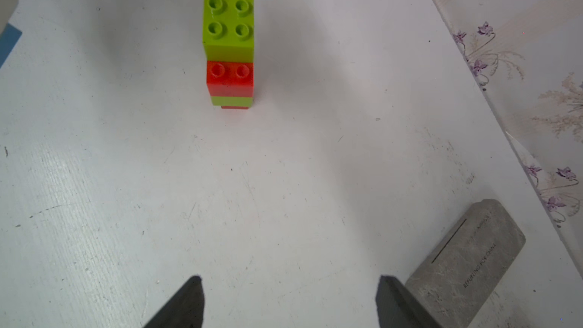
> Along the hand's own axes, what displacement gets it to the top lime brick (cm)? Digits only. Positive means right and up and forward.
[-4.4, +8.2, +13.8]
